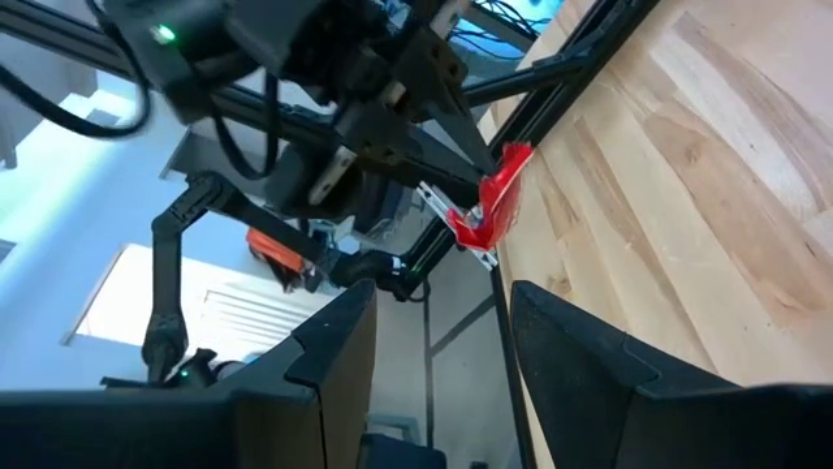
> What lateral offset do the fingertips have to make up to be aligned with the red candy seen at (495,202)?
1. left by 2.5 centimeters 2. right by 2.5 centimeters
2
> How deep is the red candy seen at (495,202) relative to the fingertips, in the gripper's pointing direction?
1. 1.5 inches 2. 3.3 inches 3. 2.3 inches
2
